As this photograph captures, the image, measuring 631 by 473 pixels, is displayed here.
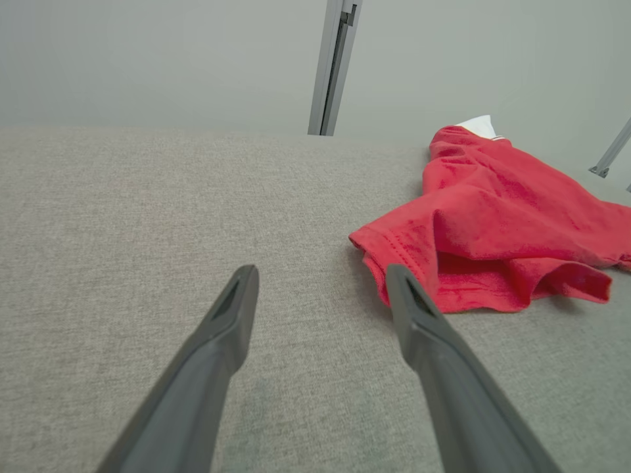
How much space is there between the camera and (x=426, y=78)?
67.3 centimetres

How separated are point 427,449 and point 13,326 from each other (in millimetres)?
192

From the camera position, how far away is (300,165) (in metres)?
0.311

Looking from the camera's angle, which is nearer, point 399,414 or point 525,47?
point 399,414

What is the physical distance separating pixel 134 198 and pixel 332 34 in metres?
0.502

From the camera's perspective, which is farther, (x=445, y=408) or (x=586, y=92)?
(x=586, y=92)

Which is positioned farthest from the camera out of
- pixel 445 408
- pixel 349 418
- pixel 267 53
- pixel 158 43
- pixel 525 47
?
pixel 525 47

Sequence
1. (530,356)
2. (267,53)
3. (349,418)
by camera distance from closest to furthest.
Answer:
(349,418)
(530,356)
(267,53)

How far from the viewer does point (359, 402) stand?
0.149m

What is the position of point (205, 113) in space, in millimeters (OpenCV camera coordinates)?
(-201, -224, 589)

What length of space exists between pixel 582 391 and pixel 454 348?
17.4cm

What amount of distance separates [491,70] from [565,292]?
26.50 inches

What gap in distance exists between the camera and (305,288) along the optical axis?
0.622 ft

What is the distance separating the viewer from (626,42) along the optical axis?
737 mm

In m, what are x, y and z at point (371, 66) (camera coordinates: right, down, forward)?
(0.110, -0.340, 0.627)

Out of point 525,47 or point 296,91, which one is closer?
point 296,91

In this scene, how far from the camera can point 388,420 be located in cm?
14.6

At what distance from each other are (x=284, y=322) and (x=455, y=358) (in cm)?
11.3

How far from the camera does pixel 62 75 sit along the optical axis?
0.487 m

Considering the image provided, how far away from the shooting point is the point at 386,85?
66.1cm

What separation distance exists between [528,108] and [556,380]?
33.50 inches

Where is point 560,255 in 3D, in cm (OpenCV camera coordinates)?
(17.8, 1.4, 22.5)

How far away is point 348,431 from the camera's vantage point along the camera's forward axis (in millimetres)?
140
